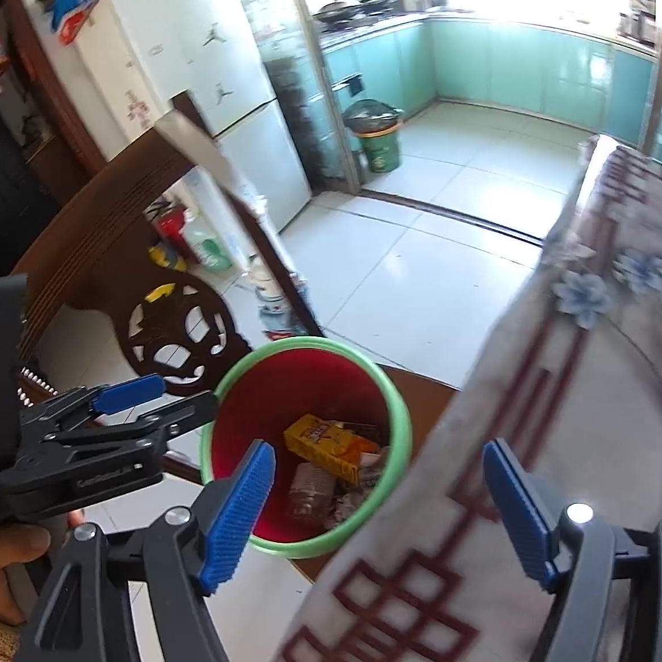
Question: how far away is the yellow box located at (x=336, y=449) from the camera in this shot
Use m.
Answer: 0.468 metres

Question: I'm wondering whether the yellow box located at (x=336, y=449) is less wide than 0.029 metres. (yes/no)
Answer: no

